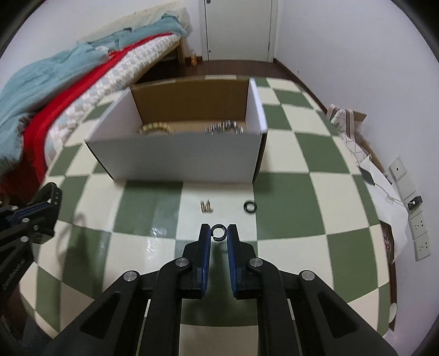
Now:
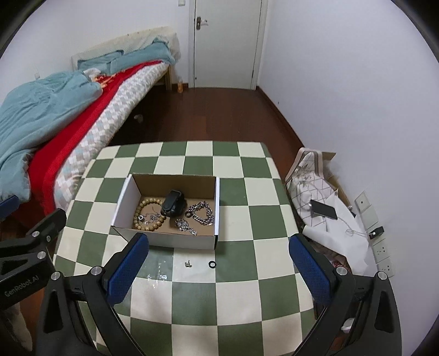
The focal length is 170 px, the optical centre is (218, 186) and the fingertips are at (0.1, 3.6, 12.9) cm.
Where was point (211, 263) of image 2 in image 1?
[248, 205]
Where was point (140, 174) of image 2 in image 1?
[141, 88]
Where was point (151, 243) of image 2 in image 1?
[147, 178]
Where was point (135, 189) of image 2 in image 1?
[134, 110]
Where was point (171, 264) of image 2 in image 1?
[176, 208]
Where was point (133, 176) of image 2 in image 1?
[132, 91]
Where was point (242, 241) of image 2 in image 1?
[293, 174]
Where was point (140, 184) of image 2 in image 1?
[141, 103]
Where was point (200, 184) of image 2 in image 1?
[225, 97]
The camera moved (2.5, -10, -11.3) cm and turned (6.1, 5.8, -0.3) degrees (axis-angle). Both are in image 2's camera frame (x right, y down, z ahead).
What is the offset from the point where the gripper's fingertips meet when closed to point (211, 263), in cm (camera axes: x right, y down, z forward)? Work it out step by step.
Same point in image 1: (248, 205)
Lens distortion: too large to triangulate
Depth ≈ 28.1 cm
Right of the camera ≈ -1.2 cm
Down from the camera ≈ 13.8 cm
From the fingertips = (right, down, depth) − fingertips = (-1.2, 13.8, 28.1) − (0.1, 3.6, 12.9) = (-1.3, 10.2, 15.2) cm
If I closed now, would that point be between the fingertips? no
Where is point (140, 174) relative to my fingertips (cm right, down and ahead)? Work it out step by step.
Same point in image 1: (141, 88)
Lens distortion: too large to triangulate
Depth ≈ 31.0 cm
Right of the camera ≈ -15.4 cm
Down from the camera ≈ -2.3 cm
From the fingertips = (right, down, depth) − fingertips = (-15.4, -2.3, 31.0) − (0.1, 3.6, 12.9) = (-15.5, -5.9, 18.1) cm
If I closed now, would that point be between the fingertips? no
